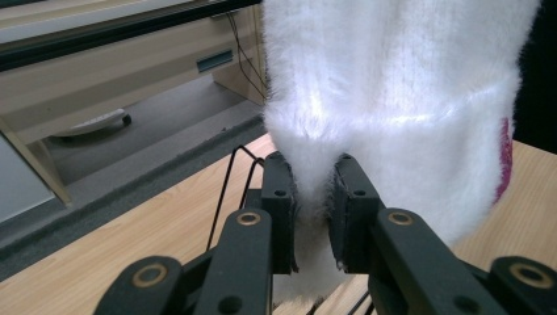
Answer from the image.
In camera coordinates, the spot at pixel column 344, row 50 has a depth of 3.8 inches.
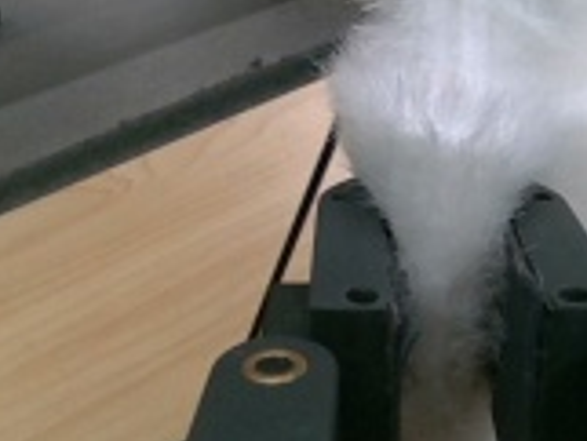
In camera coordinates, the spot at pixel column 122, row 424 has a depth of 12.5 inches.
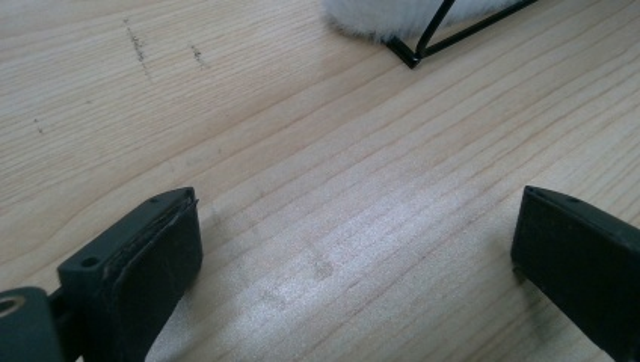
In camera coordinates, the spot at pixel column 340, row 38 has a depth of 5.6 inches.
